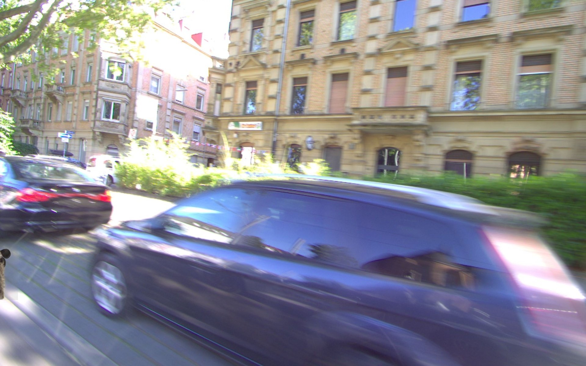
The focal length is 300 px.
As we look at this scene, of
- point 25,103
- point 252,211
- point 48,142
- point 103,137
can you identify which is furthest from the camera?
point 25,103

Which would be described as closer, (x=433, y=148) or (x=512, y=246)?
(x=512, y=246)

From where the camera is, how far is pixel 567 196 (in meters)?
6.59

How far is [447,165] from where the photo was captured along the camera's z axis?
13.8 meters

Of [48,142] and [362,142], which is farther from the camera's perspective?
[48,142]

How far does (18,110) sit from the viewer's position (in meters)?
37.4

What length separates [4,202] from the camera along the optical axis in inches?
190

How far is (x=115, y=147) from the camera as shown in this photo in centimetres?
2904

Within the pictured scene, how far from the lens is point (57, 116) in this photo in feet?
106

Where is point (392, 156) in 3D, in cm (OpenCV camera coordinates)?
(597, -206, 1838)

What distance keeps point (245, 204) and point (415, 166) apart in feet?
43.1

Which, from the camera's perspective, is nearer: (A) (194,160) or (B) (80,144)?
(B) (80,144)

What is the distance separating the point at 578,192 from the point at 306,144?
36.8ft

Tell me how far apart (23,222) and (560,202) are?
34.8ft

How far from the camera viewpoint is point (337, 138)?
16.1 metres

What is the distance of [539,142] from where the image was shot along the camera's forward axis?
11.8 m

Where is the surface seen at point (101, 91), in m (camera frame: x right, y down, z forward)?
(-17.51, -8.73, 27.30)

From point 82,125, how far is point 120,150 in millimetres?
4493

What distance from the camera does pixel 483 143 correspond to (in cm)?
1276

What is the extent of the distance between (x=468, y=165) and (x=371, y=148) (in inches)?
172

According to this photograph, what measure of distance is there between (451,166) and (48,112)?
134 feet

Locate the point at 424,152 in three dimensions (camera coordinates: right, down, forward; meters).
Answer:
(5.96, -1.69, 13.83)

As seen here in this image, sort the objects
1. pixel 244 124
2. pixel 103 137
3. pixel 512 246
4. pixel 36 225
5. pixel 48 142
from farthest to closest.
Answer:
1. pixel 48 142
2. pixel 103 137
3. pixel 244 124
4. pixel 36 225
5. pixel 512 246
